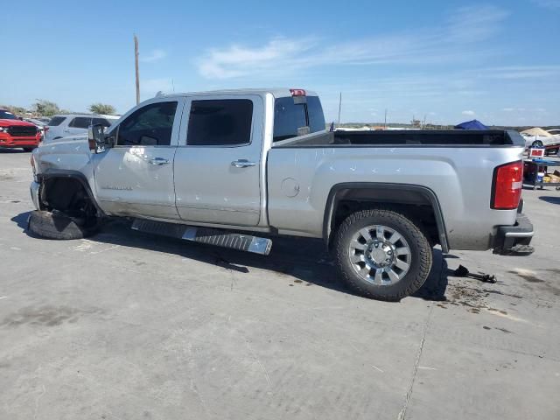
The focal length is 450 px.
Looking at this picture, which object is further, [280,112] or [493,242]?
[280,112]

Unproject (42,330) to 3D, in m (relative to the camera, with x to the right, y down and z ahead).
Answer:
(-1.91, 0.97, 3.57)

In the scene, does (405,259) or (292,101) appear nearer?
(405,259)

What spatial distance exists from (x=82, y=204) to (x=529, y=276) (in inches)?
237

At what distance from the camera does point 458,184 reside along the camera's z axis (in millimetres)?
3842

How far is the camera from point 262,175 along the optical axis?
4.59 metres

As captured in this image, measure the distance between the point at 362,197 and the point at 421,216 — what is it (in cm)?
61

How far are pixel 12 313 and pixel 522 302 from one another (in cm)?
475

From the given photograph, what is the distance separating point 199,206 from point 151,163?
794 millimetres

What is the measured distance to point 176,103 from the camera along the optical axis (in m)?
5.17

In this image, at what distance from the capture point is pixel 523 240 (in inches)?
152

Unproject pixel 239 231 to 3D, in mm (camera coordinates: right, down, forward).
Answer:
(-485, 255, 5301)

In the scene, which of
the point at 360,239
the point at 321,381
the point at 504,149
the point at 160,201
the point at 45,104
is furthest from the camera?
the point at 45,104

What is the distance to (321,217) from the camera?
4.43 metres

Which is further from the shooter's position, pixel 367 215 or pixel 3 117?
pixel 3 117

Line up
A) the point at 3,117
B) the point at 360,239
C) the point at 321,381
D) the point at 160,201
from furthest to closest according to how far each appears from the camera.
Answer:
the point at 3,117 > the point at 160,201 > the point at 360,239 > the point at 321,381

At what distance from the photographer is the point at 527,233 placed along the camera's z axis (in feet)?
12.5

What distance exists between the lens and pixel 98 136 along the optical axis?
540 centimetres

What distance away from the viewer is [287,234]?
476 centimetres

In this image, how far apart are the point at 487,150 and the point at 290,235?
2.11 meters

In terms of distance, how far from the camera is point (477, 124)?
1355 cm

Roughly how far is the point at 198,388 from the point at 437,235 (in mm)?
2728

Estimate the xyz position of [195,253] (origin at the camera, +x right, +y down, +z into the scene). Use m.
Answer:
(-1.09, 0.56, 5.74)
